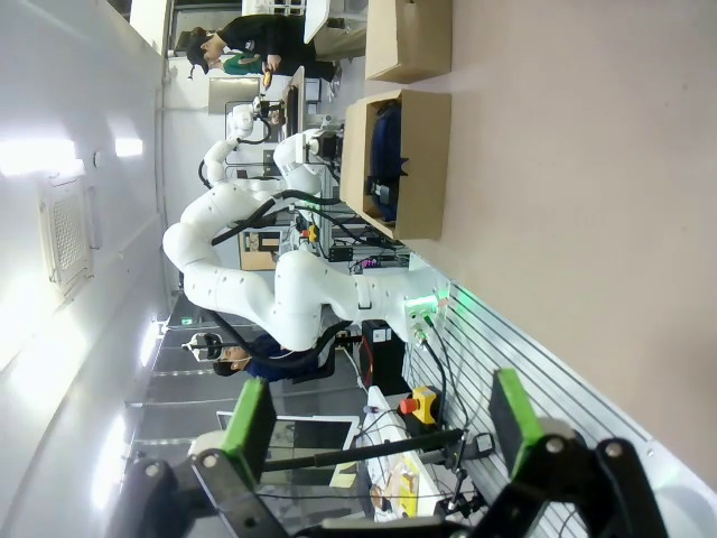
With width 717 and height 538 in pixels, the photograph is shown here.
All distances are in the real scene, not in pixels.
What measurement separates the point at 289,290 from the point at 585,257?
0.635 m

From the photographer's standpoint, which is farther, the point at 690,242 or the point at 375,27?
the point at 375,27

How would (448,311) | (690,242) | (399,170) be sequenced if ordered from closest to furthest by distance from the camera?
1. (690,242)
2. (399,170)
3. (448,311)

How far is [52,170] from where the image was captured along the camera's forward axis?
2285mm

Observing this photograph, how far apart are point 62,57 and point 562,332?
3.593 metres

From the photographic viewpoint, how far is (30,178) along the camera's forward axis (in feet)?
6.579

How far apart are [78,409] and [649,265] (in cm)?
348.9

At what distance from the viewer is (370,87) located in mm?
954

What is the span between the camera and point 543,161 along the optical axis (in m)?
0.408

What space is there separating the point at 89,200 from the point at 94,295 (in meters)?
0.845

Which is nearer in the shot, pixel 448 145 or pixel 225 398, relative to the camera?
pixel 448 145

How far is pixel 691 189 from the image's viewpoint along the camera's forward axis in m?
0.234

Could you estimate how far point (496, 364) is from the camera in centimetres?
74.6

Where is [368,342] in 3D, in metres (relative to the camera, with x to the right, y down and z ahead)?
(0.056, 0.407, 2.494)

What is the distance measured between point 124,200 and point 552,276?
4.460 meters

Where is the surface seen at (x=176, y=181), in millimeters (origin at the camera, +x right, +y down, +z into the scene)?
(-2587, -1365, 5193)

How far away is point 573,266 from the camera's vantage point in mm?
379

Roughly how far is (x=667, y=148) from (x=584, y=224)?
124 mm

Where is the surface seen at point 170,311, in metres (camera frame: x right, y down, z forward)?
(-2.568, 0.459, 5.072)

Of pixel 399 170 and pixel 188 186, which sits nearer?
pixel 399 170

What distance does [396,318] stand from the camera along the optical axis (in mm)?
974

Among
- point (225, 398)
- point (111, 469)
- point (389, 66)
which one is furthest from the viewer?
point (225, 398)

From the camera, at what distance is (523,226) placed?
0.455 m
